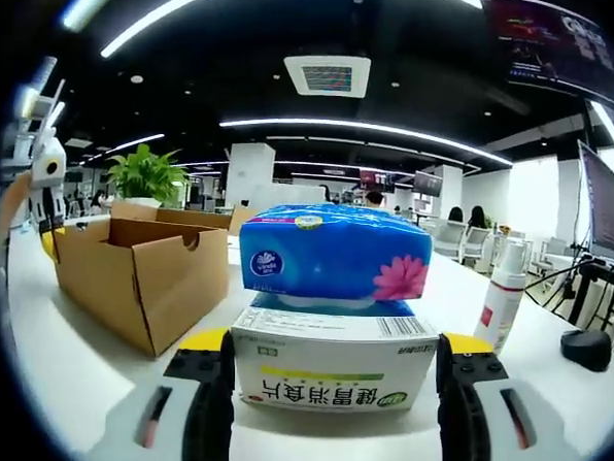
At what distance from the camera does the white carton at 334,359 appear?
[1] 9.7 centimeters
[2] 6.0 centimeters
[1]
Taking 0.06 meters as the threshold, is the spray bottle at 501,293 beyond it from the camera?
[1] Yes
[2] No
[1]
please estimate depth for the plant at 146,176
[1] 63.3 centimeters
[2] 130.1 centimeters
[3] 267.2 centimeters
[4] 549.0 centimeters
[1]
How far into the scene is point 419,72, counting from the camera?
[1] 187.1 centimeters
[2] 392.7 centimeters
[1]
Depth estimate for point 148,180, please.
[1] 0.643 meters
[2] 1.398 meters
[1]
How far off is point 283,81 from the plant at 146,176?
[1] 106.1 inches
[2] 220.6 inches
[1]
